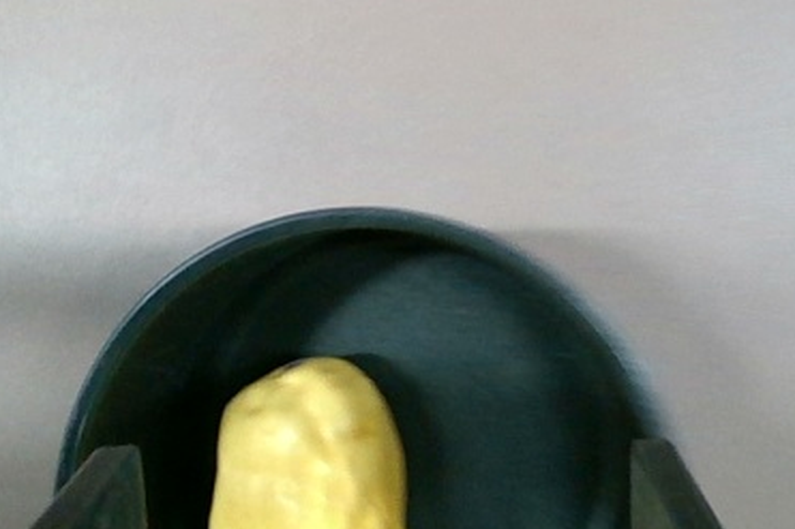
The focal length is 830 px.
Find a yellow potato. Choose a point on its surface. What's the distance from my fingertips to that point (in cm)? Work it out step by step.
Where the fingertips would meet: pixel (388, 457), depth ≈ 16.4 cm
Yellow potato: pixel (309, 504), depth ≈ 23.5 cm
Ahead = object depth - fingertip depth = 23.5 - 16.4 = 7.1 cm
Right of the fingertips ≈ -2.7 cm
Down from the fingertips ≈ 4.0 cm
Straight-line distance = sqrt(ahead^2 + right^2 + down^2) = sqrt(7.1^2 + (-2.7)^2 + 4.0^2) = 8.6 cm
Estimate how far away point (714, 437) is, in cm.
28.2
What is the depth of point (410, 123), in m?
0.30
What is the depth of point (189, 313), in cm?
25.8
